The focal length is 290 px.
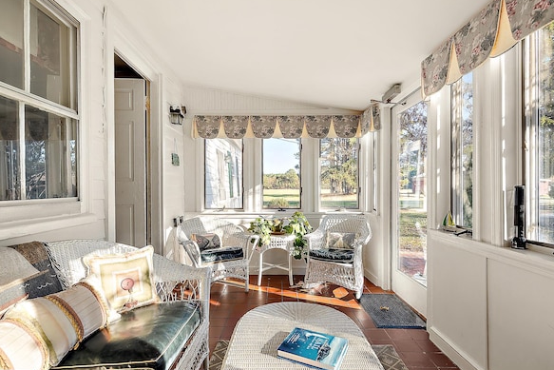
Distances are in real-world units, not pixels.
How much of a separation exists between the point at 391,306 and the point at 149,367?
99.7 inches

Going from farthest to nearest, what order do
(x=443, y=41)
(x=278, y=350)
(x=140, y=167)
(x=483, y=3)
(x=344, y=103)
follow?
1. (x=344, y=103)
2. (x=140, y=167)
3. (x=443, y=41)
4. (x=483, y=3)
5. (x=278, y=350)

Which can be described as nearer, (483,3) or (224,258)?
(483,3)

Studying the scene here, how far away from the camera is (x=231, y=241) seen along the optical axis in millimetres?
4139

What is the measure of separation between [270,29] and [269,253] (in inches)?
114

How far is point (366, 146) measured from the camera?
4.14 metres

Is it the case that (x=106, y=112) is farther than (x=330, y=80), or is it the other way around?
(x=330, y=80)

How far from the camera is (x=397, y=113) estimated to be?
3.40 metres

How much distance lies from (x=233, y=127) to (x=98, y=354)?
332 cm

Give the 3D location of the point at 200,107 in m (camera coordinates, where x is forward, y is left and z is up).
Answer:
(4.30, 1.11, 1.14)

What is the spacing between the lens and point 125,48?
2625 mm

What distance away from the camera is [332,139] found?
4.38 metres

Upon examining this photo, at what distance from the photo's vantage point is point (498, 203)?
5.81ft

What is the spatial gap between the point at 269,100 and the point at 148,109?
5.53 feet

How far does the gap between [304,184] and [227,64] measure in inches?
76.4

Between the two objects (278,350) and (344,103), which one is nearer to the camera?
(278,350)

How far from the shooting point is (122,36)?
2.51m

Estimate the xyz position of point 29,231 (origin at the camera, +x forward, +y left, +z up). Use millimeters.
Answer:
(1552, 1316, -248)

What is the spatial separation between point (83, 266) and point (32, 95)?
102 cm

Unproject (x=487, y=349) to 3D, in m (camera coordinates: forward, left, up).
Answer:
(1.80, -1.28, -1.00)

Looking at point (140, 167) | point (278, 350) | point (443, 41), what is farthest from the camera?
point (140, 167)

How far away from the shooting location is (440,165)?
2436mm

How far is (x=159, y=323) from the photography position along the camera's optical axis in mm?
1535
